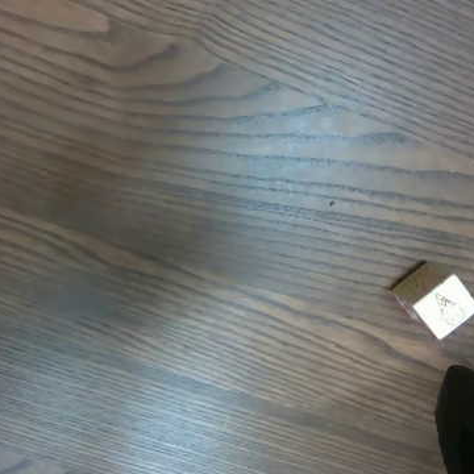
How far ahead along the tool axis is the block at pixel 432,295 from the TCP? Measure in meters. Format: JSON
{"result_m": 0.137}

Whether the block at pixel 432,295 is to the gripper's right. Format: JSON
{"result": true}

